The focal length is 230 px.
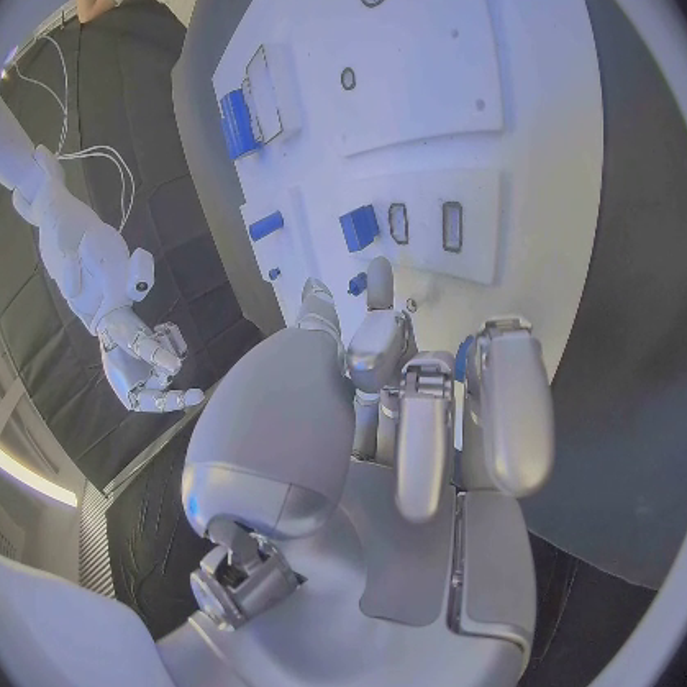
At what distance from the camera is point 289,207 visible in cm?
20.5

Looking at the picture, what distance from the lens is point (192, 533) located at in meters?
0.61

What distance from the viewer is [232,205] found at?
355 mm

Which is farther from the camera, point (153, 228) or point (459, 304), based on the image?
point (153, 228)

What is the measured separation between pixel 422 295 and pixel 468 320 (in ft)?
0.12

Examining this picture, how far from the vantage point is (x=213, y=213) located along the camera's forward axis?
457 mm

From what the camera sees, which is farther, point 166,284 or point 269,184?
point 166,284

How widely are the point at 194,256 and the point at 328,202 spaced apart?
1050 millimetres

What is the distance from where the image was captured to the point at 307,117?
0.466 ft

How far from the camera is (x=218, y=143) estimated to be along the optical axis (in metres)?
0.28

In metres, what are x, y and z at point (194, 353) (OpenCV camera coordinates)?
(-0.849, 0.051, 1.093)

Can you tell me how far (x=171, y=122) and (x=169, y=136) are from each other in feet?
0.18

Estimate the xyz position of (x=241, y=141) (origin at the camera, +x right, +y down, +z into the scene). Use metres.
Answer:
(-0.106, -0.169, 0.180)

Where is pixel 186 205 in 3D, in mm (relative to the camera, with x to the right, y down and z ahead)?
(-720, -501, 782)

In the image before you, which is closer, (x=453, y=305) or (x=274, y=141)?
(x=453, y=305)

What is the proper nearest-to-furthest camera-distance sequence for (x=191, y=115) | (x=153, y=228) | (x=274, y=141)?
1. (x=274, y=141)
2. (x=191, y=115)
3. (x=153, y=228)

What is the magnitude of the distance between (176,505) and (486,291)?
113.5 centimetres

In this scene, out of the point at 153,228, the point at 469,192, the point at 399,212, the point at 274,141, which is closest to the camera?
the point at 469,192

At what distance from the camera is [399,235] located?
13.9 centimetres

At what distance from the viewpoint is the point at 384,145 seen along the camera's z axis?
0.367 ft

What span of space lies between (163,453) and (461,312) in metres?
1.35

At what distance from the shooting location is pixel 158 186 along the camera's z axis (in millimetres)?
653

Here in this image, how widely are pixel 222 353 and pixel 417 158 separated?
55.97 inches
